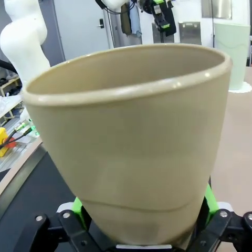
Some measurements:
From where the picture was taken, the surface at x=134, y=11 is about 3244 mm away.
Ranking the tan cup at x=129, y=142 and the surface at x=245, y=231 by depth, the farther comes out as the surface at x=245, y=231.
Looking through the camera, the surface at x=245, y=75 is about 474 mm away.
